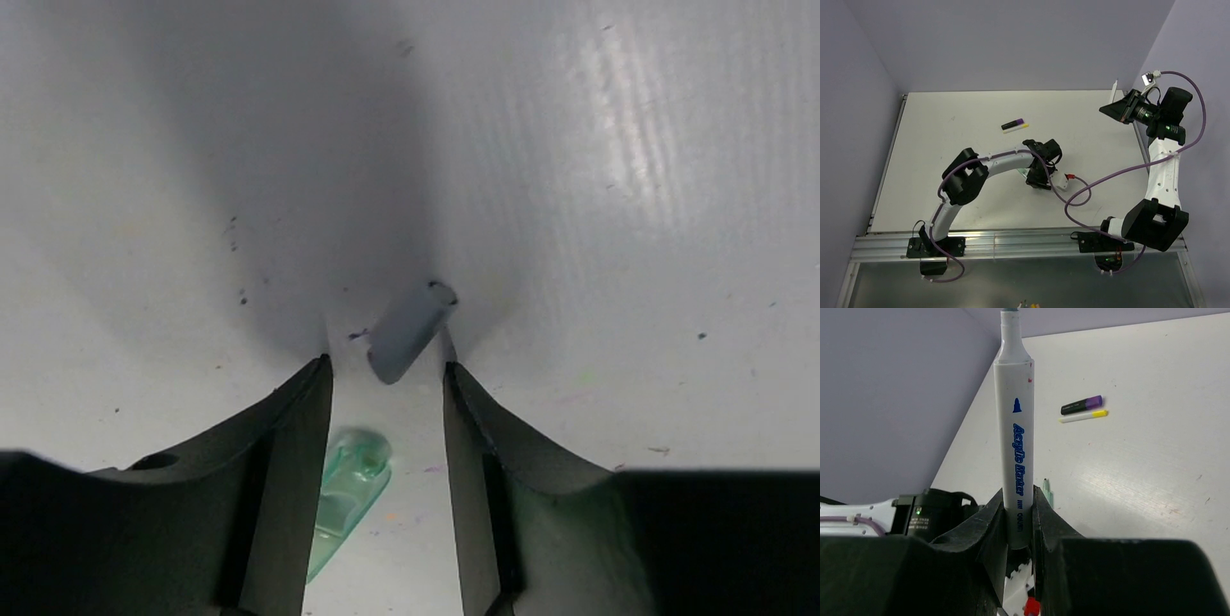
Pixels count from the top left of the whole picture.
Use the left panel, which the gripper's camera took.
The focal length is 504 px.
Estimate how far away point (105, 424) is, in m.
0.168
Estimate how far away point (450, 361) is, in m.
0.148
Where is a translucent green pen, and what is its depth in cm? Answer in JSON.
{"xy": [343, 494], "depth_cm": 16.9}
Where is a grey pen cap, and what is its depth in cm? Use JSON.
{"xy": [410, 331], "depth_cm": 14.2}
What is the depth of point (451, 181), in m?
0.118
